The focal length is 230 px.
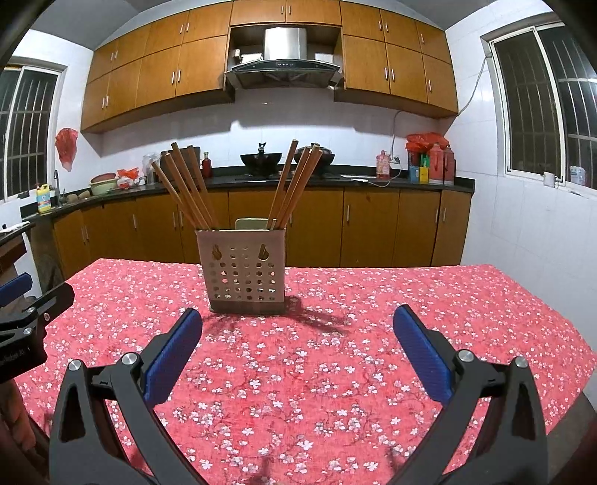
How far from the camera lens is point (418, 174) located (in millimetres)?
1816

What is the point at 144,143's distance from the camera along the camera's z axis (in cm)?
177.3

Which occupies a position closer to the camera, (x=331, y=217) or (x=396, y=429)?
(x=396, y=429)

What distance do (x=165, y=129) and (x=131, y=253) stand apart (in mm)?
1208

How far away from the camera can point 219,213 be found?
147.5cm

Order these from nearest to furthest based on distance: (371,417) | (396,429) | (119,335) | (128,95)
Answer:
(396,429) → (371,417) → (119,335) → (128,95)

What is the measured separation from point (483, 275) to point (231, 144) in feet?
6.61

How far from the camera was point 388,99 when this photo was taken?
1.58 meters

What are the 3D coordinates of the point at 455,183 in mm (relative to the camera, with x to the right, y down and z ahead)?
(1453, -544, 1726)

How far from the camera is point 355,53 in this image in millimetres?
1325

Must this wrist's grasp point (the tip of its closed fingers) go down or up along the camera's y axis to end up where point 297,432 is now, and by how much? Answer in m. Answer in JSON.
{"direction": "down", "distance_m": 0.149}

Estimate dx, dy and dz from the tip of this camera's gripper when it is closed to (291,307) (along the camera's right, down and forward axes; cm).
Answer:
(-1.2, 7.5, 25.7)

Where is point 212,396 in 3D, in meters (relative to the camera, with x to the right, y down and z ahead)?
(-0.095, 0.172, 0.202)

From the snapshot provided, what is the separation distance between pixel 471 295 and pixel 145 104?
228.7 centimetres

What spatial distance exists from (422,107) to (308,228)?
5.038 ft

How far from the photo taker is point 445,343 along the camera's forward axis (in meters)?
0.07

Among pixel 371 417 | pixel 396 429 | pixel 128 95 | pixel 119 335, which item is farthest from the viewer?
pixel 128 95

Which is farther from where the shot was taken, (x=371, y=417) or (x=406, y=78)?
(x=406, y=78)

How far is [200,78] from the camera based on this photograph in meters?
1.33

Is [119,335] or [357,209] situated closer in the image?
[119,335]

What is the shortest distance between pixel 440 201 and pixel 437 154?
1.442 ft

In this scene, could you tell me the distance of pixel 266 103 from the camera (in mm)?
1768

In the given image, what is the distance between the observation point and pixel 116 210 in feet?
4.61

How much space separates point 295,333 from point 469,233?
197.1 cm

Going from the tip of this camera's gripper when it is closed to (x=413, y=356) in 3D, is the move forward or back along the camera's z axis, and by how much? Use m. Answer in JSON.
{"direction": "back", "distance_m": 0.045}

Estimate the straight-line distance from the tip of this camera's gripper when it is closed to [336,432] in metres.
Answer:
0.16

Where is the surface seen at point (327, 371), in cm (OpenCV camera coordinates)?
(3.5, 15.8, 24.8)
